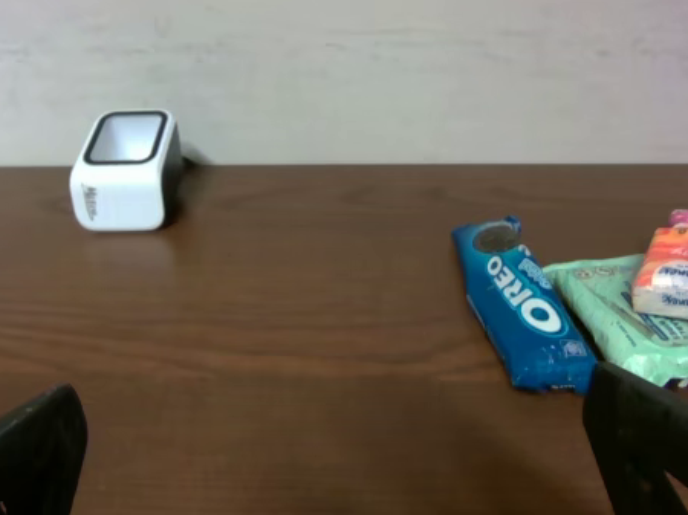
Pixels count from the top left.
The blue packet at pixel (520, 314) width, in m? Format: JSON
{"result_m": 0.053}
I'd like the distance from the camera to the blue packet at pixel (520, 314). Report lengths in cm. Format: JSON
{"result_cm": 32.6}
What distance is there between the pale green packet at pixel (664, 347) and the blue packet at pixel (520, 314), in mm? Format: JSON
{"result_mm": 82}
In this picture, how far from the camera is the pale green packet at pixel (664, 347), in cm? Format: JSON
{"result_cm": 29.3}
